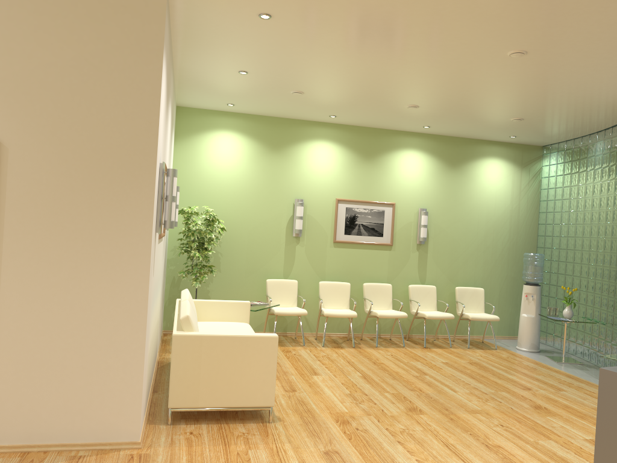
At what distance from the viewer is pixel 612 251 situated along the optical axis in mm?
7228

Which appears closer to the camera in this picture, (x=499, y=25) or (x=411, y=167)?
(x=499, y=25)

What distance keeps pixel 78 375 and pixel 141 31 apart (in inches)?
97.8

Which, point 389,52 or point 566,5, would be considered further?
point 389,52

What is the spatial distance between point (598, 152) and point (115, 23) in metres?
6.89

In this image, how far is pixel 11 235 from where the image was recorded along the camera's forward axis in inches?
144

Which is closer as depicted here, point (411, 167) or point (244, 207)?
point (244, 207)

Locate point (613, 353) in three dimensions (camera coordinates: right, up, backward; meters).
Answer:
(4.00, -1.60, -7.01)

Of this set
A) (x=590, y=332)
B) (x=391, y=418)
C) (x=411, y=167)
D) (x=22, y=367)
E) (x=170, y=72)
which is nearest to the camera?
(x=22, y=367)

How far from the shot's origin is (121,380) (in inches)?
151

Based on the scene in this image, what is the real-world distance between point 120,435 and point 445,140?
684 cm

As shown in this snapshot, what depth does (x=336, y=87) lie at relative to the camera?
629 cm

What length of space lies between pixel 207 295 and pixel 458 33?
520 centimetres

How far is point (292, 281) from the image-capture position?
8132mm

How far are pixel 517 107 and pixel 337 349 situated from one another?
3993 mm

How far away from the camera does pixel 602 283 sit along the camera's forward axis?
7.45 metres

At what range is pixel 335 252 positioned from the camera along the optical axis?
8436 mm

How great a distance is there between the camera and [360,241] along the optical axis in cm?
852

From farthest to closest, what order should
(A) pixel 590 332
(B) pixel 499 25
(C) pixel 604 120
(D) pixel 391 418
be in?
(A) pixel 590 332 → (C) pixel 604 120 → (D) pixel 391 418 → (B) pixel 499 25

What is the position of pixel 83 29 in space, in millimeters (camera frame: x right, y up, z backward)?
(-1572, 1412, -3732)

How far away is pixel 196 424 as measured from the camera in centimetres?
438

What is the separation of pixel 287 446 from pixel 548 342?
6.26 m

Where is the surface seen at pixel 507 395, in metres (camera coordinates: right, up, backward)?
(2.15, -1.77, -5.78)
